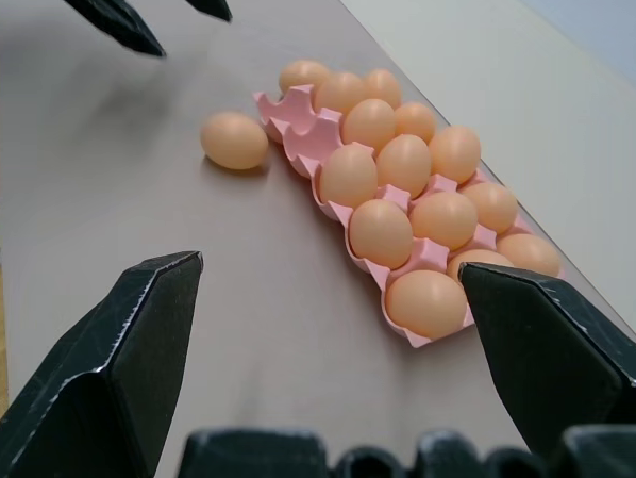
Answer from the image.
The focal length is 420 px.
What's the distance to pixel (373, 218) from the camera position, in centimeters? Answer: 25.3 centimeters
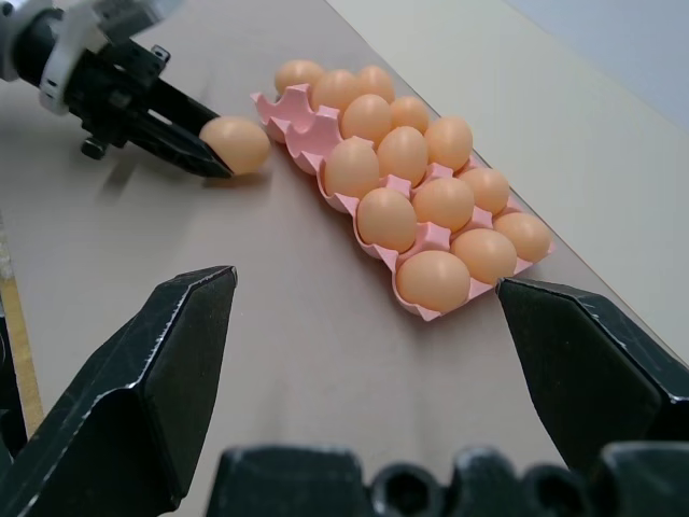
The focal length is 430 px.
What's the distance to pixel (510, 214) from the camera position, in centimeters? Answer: 31.3 centimeters
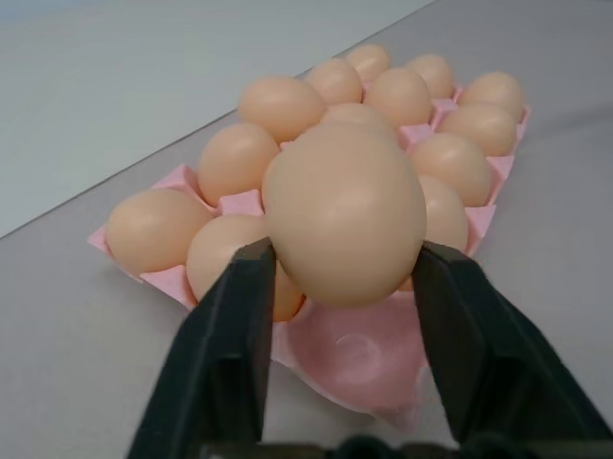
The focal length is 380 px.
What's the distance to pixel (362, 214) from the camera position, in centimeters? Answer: 8.7 centimeters
